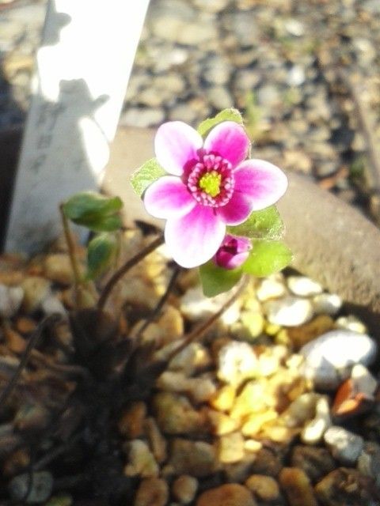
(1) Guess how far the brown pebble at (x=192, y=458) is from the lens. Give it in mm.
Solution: Somewhere near 275 mm.
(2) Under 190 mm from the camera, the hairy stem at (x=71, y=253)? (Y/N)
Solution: N
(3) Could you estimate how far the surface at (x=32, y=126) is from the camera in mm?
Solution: Depth: 269 mm.
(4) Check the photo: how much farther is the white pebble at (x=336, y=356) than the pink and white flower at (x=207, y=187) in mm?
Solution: Around 81 mm, I think.
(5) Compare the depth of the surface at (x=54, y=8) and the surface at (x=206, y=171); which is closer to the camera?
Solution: The surface at (x=206, y=171).
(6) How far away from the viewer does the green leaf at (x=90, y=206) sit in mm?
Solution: I'd estimate 238 mm.
